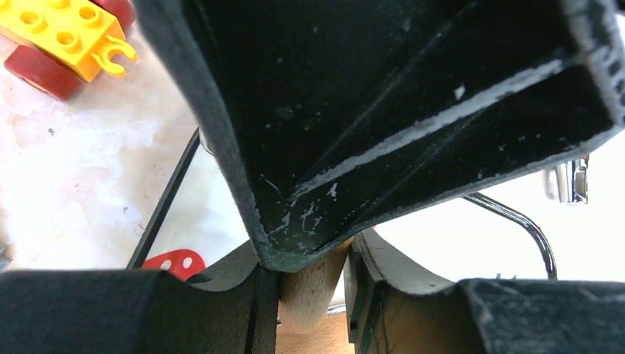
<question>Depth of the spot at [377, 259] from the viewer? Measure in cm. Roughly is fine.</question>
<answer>Approx. 9 cm.</answer>
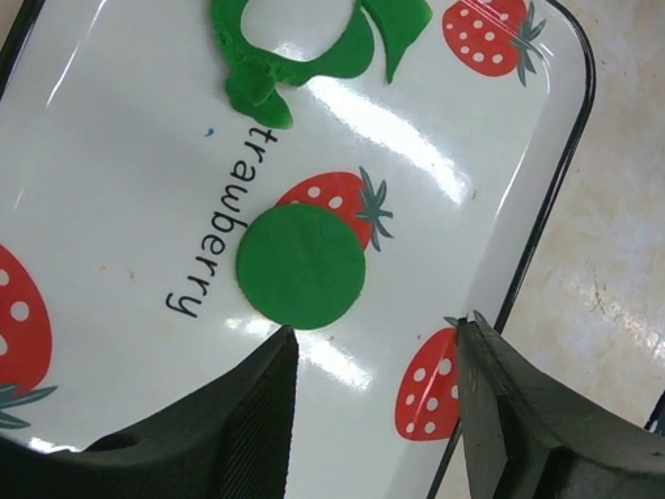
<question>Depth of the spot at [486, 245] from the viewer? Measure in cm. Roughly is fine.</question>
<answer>Approx. 32 cm.</answer>
